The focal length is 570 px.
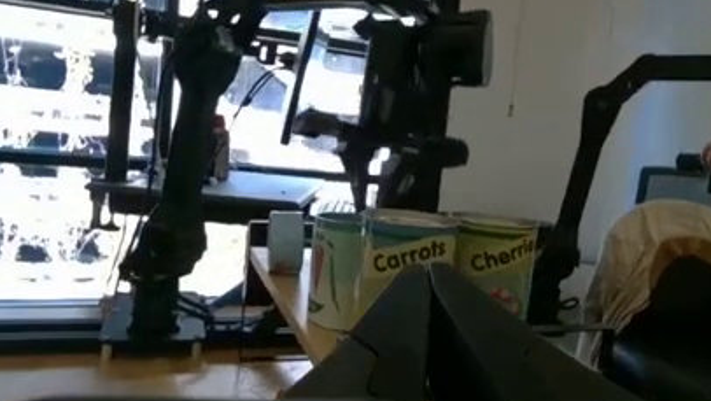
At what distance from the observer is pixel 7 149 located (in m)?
2.506

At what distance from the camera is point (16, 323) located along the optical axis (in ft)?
2.463

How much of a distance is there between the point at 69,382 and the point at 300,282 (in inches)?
11.54

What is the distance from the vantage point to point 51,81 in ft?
8.243

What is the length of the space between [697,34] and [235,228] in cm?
263.8

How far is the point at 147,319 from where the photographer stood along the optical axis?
0.734m

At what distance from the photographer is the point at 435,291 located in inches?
3.54

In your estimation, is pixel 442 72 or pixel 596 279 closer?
pixel 442 72

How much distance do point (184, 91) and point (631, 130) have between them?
2.516m

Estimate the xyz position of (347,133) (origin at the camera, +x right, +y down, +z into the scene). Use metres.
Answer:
(-0.007, -0.068, 0.573)

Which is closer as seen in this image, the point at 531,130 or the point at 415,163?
the point at 415,163

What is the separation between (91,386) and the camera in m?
0.634

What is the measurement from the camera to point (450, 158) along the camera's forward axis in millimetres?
598

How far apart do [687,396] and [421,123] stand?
40.73 inches

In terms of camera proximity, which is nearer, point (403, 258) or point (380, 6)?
point (403, 258)

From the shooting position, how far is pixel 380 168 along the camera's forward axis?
2.015 ft

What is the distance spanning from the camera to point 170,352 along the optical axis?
0.732m

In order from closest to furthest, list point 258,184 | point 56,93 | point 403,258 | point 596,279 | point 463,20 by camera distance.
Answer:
point 403,258
point 463,20
point 258,184
point 596,279
point 56,93

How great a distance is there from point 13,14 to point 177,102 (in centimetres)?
225.8

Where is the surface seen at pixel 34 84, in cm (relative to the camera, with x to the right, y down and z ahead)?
(-141.3, -51.0, 250.2)

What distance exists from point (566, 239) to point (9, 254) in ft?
8.178

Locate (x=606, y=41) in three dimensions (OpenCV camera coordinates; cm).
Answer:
(121.3, -76.8, 266.9)

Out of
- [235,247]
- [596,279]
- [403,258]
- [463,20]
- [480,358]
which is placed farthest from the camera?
[596,279]
